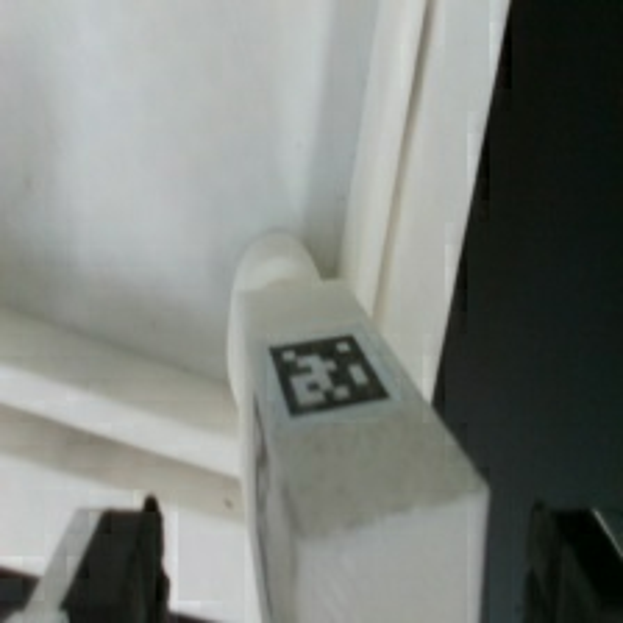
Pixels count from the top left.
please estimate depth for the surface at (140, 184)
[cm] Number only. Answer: 14.7
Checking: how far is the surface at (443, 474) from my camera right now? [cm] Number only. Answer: 7.2
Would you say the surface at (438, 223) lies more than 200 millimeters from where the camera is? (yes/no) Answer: No.
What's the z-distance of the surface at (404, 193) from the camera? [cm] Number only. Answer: 13.3
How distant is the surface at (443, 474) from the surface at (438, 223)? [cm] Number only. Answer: 7.2
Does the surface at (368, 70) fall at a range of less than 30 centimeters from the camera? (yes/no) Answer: Yes.
